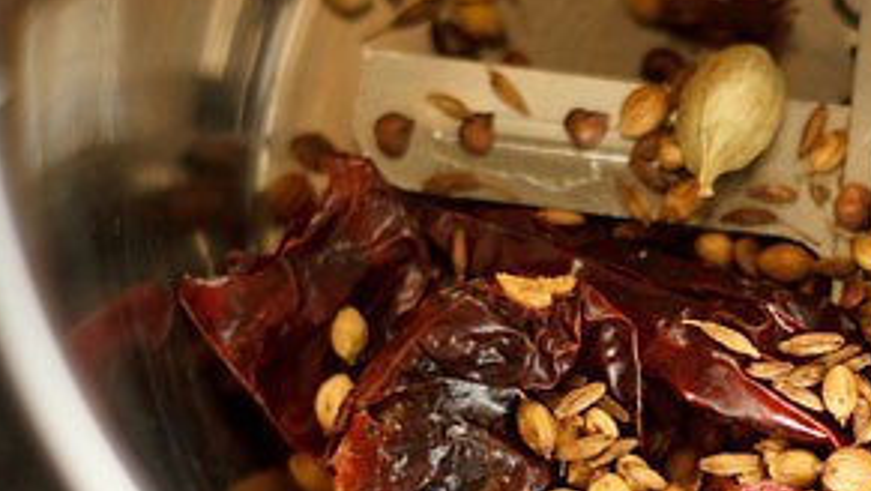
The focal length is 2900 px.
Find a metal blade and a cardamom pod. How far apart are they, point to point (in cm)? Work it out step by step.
Metal blade: pixel (552, 151), depth ≈ 23.4 cm
Cardamom pod: pixel (728, 112), depth ≈ 22.9 cm
Offset in the image plane ≈ 1.5 cm
Depth offset = 23.4 − 22.9 = 0.5 cm
Distance = √(offset in the image plane² + depth offset²) = √(1.5² + 0.5²) = 1.6 cm
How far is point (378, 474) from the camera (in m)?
0.218
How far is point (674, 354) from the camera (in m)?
0.222
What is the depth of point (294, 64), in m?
0.248
